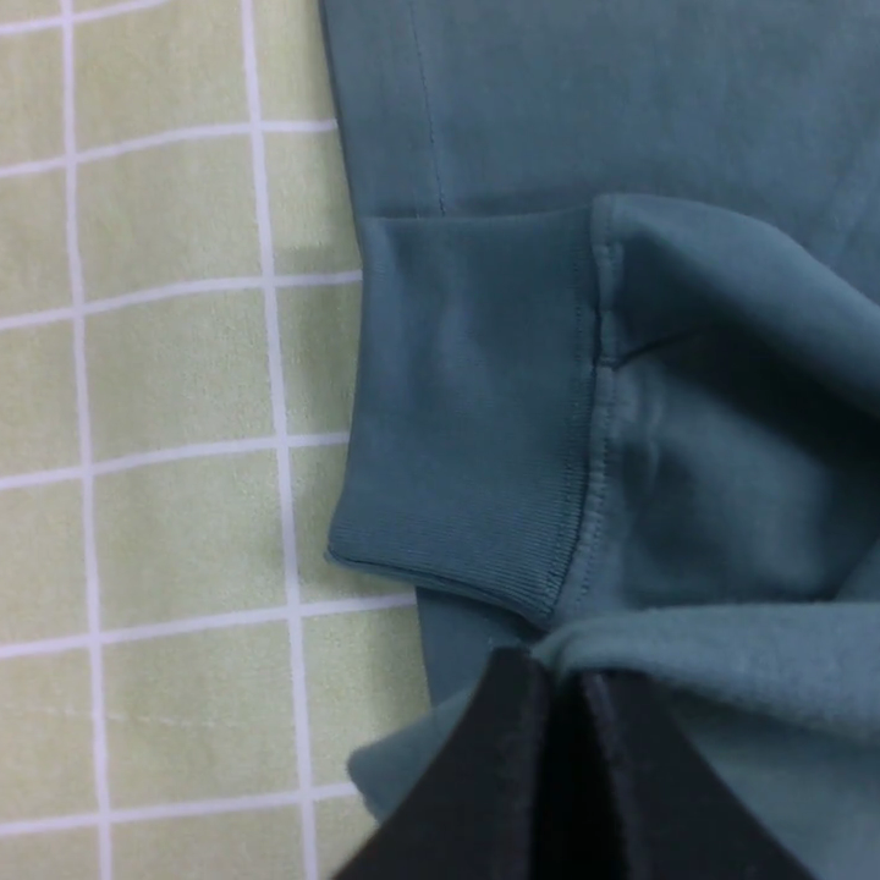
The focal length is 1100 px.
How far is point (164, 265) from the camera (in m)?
0.270
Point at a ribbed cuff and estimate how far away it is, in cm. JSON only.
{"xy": [465, 484], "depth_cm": 25.4}
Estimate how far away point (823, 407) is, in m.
0.252
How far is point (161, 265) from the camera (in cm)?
27.0
